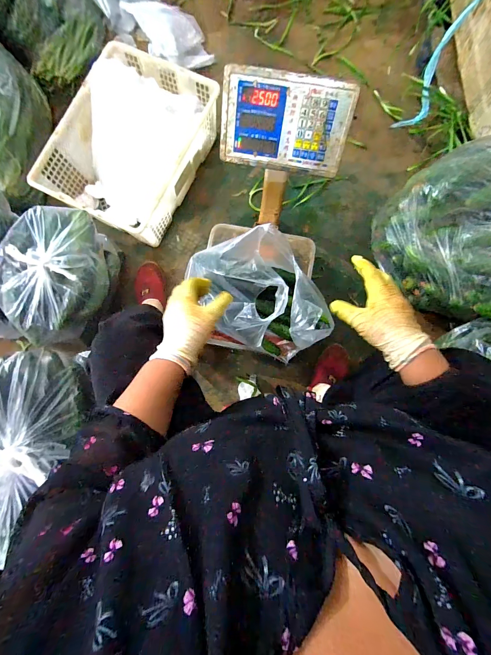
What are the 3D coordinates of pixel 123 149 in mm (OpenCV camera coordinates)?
(-369, -539, 843)

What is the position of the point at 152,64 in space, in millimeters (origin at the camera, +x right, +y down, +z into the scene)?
(-274, -777, 822)

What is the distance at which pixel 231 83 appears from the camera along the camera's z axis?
50.1cm

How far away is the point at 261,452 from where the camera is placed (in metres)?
0.219

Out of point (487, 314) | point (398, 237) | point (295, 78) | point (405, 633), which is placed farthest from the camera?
point (398, 237)

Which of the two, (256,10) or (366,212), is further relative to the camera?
(256,10)

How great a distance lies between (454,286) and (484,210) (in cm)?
15.7

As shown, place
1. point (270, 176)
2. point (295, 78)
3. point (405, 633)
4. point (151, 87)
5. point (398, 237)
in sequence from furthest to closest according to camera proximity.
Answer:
point (151, 87) > point (270, 176) > point (398, 237) > point (295, 78) > point (405, 633)

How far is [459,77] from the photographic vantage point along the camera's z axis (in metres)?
0.761

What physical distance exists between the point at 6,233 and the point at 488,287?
1.064 m

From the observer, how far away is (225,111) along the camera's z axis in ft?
1.742

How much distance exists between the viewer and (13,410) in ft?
1.589

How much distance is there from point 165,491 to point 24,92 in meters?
1.212

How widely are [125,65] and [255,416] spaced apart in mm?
1057

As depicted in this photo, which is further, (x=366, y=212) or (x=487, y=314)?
(x=366, y=212)

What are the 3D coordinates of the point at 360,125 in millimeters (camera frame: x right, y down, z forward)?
(391, -686, 947)

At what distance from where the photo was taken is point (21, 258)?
656mm

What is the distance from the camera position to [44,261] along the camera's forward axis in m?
0.664

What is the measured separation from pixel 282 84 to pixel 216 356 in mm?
634

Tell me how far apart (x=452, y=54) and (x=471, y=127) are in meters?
0.228

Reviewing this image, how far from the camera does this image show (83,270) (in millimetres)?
691

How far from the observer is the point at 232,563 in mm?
165

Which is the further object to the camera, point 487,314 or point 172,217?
point 172,217
